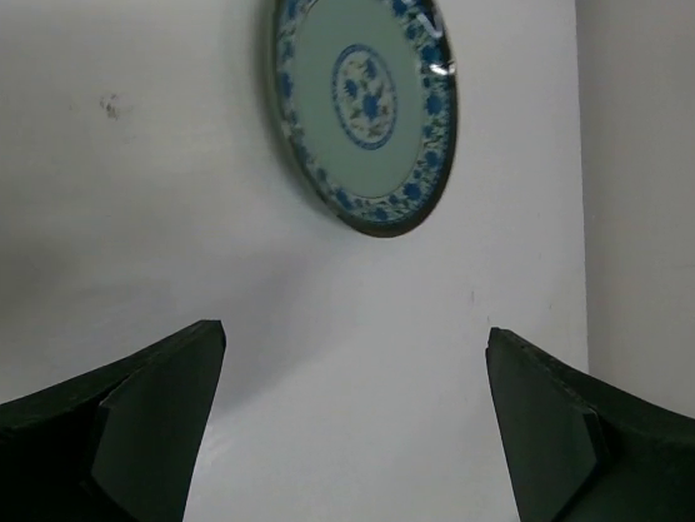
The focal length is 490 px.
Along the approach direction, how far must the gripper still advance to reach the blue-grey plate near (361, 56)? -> 6.7 in from the fingertips.
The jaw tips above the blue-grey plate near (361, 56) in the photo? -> No.
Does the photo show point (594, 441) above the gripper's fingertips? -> No.
